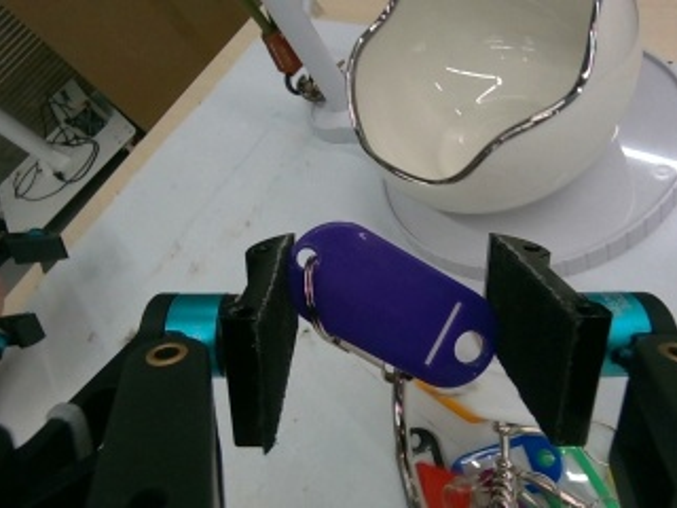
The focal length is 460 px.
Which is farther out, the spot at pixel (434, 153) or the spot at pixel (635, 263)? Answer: the spot at pixel (434, 153)
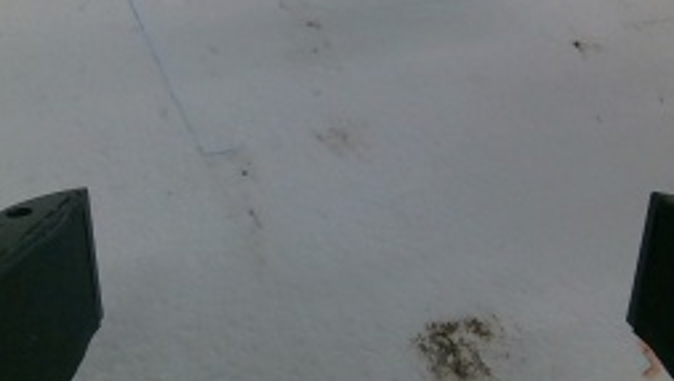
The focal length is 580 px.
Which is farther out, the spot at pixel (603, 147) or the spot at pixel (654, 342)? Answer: the spot at pixel (603, 147)
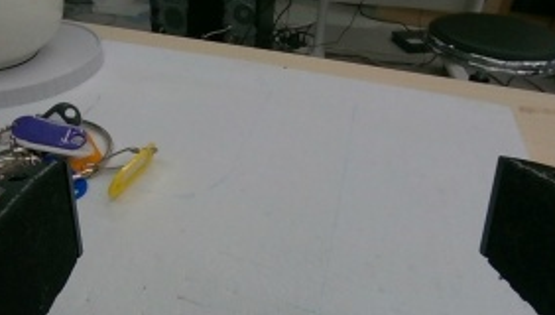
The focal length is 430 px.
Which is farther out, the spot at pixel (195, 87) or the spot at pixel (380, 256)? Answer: the spot at pixel (195, 87)
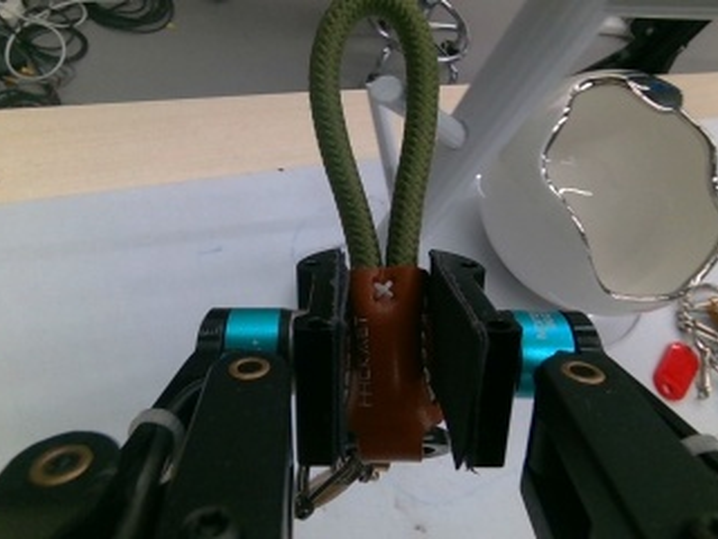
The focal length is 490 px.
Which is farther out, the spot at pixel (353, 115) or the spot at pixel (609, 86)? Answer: the spot at pixel (353, 115)
